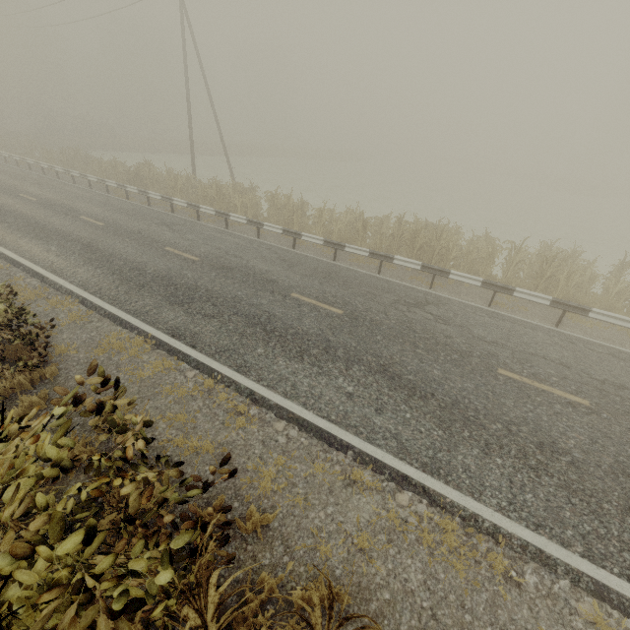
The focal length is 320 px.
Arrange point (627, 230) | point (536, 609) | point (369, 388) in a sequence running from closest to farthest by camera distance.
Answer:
point (536, 609), point (369, 388), point (627, 230)

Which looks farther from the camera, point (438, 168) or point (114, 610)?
point (438, 168)

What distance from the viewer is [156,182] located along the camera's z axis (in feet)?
65.0

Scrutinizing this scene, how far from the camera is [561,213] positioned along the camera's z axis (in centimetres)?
3294

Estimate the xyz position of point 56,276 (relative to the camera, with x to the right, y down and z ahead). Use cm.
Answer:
(-788, -119, 961)

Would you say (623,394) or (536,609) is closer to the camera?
(536,609)

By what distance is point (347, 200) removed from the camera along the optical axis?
2877 cm

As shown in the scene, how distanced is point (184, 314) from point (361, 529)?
6.41m

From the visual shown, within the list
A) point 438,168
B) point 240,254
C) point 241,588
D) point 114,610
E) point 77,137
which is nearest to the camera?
point 114,610

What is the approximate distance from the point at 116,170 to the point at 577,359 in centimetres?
2568

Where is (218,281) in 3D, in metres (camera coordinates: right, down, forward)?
(-3.09, -1.08, 10.05)

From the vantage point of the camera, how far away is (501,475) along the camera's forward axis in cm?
510

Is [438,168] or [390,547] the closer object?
[390,547]

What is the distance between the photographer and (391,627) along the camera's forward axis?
357 cm

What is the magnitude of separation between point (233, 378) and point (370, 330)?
12.3 feet

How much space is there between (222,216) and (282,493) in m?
13.1

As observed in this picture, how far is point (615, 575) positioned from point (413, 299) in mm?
7345

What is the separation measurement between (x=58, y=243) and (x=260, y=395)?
10.8 m

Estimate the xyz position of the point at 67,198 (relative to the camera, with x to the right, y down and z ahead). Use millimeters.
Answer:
(-13324, -6278, 16953)

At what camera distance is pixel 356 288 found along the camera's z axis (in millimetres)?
10539

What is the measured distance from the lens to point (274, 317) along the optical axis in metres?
8.49
